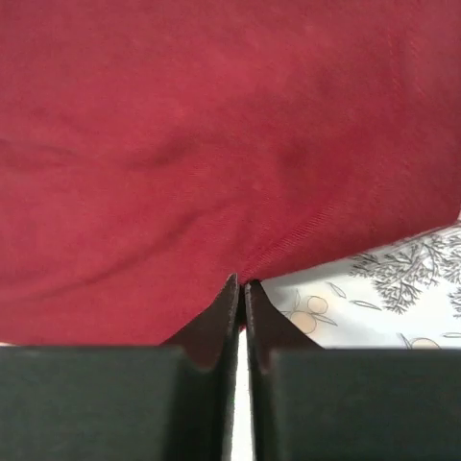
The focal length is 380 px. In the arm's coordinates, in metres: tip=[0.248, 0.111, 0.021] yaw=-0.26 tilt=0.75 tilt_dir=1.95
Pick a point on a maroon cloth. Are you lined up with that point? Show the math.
Maroon cloth: pixel (133, 148)
Spot straight below the gripper: (254, 275)
Error right in the image ≈ -0.056 m
Error up in the image ≈ 0.050 m
Image right, in the arm's axes = (cos(yaw), sin(yaw)) = (cos(-0.26), sin(-0.26)) = (0.966, -0.257)
Image up, in the arm's axes = (-sin(yaw), cos(yaw)) = (0.257, 0.966)
Move = error right * image right + error up * image up = -0.056 * (0.966, -0.257) + 0.050 * (0.257, 0.966) = (-0.041, 0.063) m
Goal = tip + move = (0.248, 0.111) + (-0.041, 0.063) = (0.207, 0.174) m
Length of the move = sqrt((-0.041)^2 + 0.063^2) = 0.075 m
Lined up (within 0.02 m)? 0.075 >= 0.02, so no
